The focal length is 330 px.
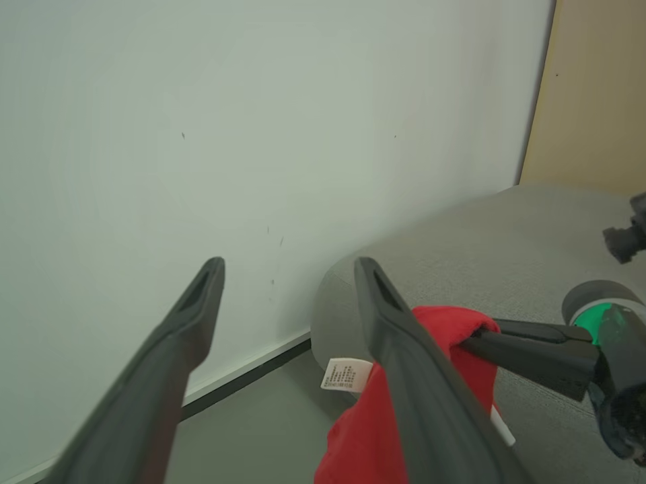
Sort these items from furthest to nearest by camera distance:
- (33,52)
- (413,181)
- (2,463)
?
(413,181)
(2,463)
(33,52)

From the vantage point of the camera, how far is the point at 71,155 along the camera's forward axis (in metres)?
0.425

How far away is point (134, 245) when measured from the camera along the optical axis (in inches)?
20.33

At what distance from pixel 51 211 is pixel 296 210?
46.1cm

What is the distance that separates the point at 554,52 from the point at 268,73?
1132 mm

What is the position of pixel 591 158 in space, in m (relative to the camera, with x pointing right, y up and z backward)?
(0.928, 0.290, -1.198)

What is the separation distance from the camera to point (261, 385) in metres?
0.769

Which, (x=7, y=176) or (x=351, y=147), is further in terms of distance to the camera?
(x=351, y=147)

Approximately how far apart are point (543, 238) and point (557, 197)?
0.370 meters

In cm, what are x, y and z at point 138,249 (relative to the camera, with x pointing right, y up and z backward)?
(-31.2, -1.2, -52.3)

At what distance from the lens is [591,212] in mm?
877

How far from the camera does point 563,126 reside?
1.216m

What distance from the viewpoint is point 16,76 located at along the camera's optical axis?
36.2 centimetres

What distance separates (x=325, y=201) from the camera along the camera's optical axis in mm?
802

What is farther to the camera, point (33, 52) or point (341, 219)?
point (341, 219)

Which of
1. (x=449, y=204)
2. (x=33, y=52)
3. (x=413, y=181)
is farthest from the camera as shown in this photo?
(x=449, y=204)

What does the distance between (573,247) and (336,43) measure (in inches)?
25.08

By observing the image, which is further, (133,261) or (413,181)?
(413,181)

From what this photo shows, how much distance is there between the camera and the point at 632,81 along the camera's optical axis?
3.435 feet

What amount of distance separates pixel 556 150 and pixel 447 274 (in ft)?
3.233

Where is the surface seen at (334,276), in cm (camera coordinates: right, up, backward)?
(2.4, -7.0, -64.7)

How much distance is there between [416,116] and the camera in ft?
3.139

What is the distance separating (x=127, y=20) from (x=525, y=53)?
4.660 ft
